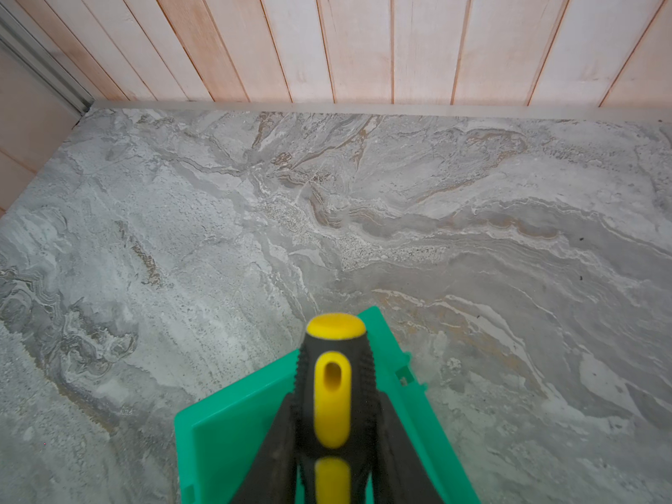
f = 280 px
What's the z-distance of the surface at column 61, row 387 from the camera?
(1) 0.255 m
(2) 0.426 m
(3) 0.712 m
1
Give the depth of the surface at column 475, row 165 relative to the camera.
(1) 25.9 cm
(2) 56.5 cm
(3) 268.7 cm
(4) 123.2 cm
1
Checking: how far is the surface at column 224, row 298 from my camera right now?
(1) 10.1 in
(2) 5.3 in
1
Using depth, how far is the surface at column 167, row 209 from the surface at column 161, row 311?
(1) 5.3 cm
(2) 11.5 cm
2
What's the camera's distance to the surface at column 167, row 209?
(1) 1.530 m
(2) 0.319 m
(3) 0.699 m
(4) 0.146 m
2
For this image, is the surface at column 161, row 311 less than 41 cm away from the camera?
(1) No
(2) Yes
2
